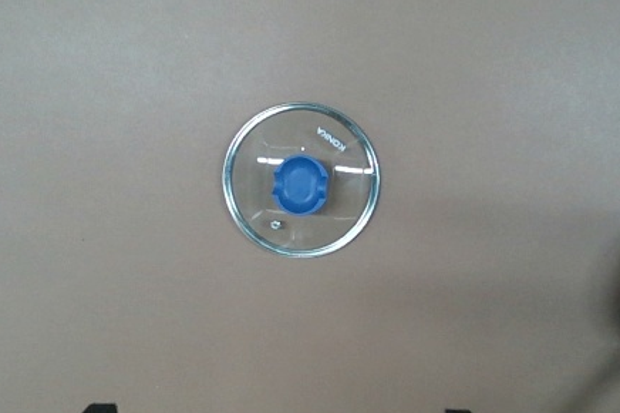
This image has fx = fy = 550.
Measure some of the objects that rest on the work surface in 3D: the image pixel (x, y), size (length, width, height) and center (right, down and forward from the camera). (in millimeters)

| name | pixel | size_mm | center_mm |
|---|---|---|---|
| glass pot lid | [302, 180] | [169, 168, 55] | [-11, -24, 592] |

